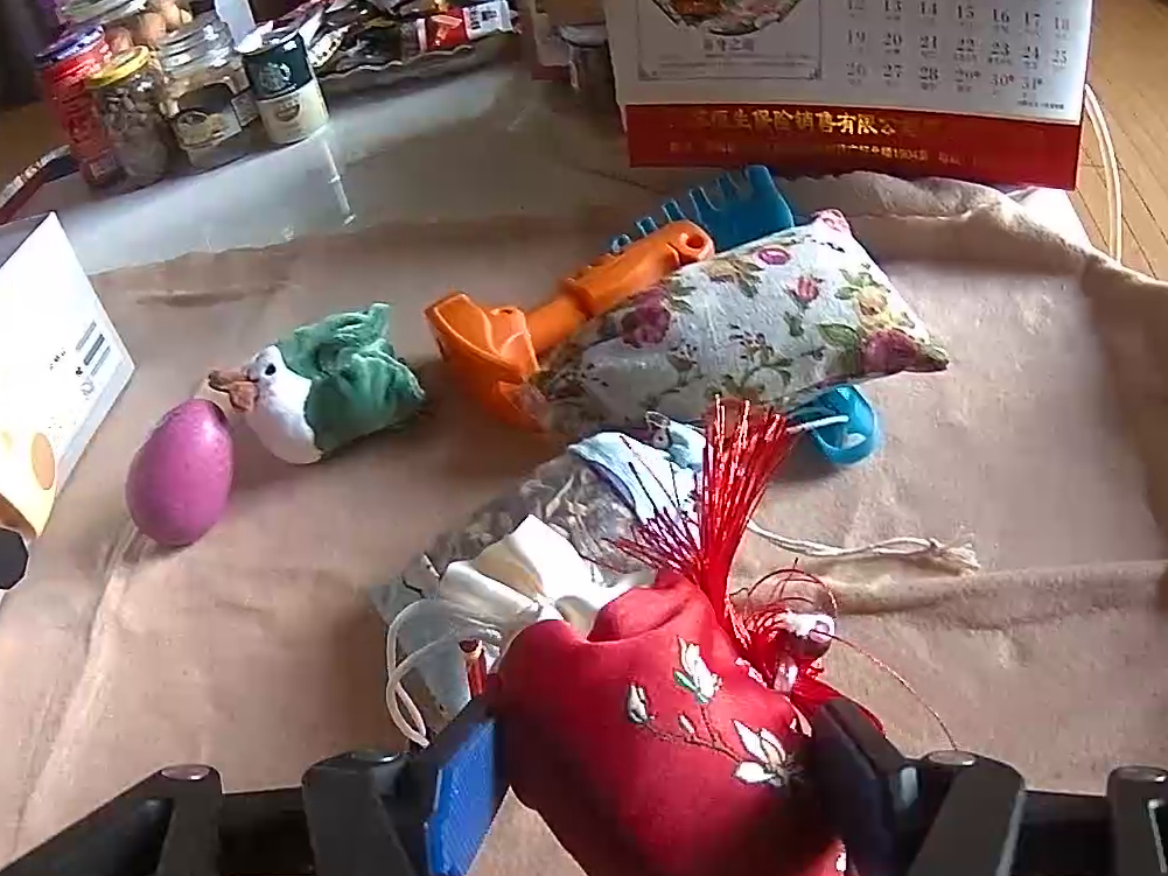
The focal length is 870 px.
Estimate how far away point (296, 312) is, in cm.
44.4
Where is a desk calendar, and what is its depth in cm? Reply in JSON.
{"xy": [801, 13], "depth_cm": 35.7}
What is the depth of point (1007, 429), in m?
0.340
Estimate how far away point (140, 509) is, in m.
0.318
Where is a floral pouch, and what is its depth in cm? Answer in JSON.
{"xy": [794, 313], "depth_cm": 30.8}
